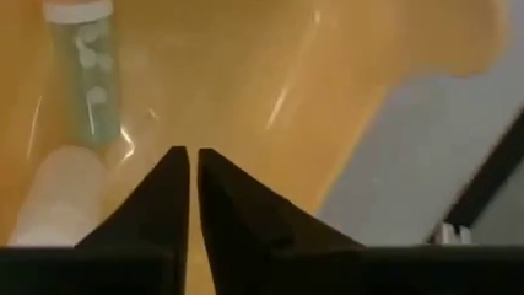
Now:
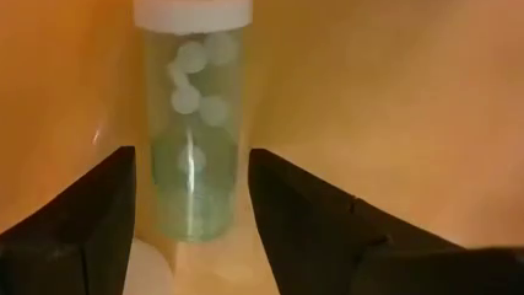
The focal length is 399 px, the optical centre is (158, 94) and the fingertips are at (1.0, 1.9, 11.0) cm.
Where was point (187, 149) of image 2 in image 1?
[94, 89]
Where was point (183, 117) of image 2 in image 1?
[87, 69]
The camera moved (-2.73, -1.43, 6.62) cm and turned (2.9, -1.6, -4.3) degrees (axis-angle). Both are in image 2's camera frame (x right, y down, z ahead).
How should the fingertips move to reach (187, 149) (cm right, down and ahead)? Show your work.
Same point in image 1: (94, 89)
Lens distortion: small
Corrected for the turn = (94, 89) rotated by (-2.9, 1.6, 4.3) degrees = (105, 105)
Shift in x = 105 - 187 = -82 px
Pixels from centre = 105 - 158 = -53 px
Depth = (focal length * move right - pixels from centre * move ahead) / shift = (399 * (-2.73) - (-53) * 6.62) / (-82) = (-1089.27 - (-350.86)) / (-82) = -738.41 / (-82) = 9.0 cm
Right of the camera = (x - centre x) * depth / focal length = (187 - 158) * 9.0 / 399 = 0.7 cm
Down from the camera = (y - centre y) * depth / focal length = (149 - 94) * 9.0 / 399 = 1.2 cm
Offset = (right, down, depth) - fingertips = (0.7, 1.2, 9.0) - (1.0, 1.9, 11.0) = (-0.3, -0.7, -2.0) cm
Between the fingers? maybe
